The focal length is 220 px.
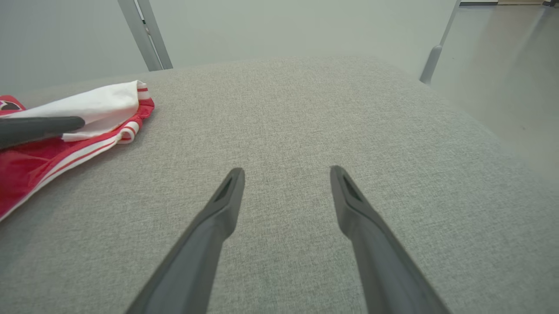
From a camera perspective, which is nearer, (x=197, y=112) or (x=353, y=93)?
(x=197, y=112)

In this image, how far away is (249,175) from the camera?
18.6 centimetres

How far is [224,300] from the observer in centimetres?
12.8

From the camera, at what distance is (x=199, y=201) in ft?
0.559

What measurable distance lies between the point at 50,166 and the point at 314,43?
733 millimetres

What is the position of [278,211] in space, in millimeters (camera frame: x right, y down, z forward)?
(0, 42, 164)

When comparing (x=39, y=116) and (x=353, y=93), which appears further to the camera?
(x=353, y=93)

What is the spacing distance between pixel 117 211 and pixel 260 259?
11.9cm

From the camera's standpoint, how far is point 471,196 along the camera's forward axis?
0.172m

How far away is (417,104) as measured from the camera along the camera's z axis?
0.270 m

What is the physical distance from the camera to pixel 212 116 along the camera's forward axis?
9.79 inches

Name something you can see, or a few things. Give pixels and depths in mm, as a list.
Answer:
- frame post (144, 35): 602 mm

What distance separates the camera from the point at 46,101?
0.301m

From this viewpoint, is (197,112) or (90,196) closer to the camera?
(90,196)

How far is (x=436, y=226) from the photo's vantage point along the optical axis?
154 millimetres

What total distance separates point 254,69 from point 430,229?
1.037 feet

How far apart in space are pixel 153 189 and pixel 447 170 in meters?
0.257

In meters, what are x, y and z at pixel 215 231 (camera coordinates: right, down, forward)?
(-0.022, 0.027, 0.076)
